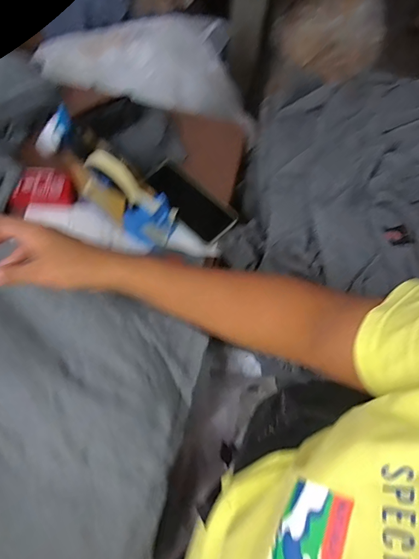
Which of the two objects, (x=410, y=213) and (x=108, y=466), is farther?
(x=410, y=213)

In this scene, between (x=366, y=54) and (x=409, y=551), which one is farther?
(x=366, y=54)

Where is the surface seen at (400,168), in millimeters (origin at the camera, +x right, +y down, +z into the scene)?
(297, -173, 578)

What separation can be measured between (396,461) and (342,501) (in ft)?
0.117

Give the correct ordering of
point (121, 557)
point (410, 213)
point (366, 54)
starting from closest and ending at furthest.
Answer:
1. point (121, 557)
2. point (410, 213)
3. point (366, 54)

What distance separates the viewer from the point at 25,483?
39.7cm

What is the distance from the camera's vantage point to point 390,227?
20.85 inches

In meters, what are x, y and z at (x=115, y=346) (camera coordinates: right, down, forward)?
(-0.118, 0.085, 0.470)

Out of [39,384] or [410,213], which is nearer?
[39,384]

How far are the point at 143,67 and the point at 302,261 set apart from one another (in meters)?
0.619

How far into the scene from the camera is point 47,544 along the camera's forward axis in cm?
38.4

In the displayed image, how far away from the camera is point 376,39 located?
3.793 feet

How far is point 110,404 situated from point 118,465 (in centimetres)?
6.8

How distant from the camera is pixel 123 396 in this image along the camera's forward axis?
1.463 feet

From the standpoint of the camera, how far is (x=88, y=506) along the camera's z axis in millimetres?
404

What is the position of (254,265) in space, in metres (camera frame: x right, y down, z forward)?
(0.066, -0.022, 0.556)

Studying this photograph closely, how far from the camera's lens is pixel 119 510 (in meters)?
0.411

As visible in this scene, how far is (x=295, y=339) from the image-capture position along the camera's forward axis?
34.4 cm

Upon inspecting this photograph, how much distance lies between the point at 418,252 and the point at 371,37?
37.44 inches

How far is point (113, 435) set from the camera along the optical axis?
1.417 feet

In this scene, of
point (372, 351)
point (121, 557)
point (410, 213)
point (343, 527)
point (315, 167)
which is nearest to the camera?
point (343, 527)

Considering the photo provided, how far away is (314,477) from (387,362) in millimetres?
90

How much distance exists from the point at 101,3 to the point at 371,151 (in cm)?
158.5
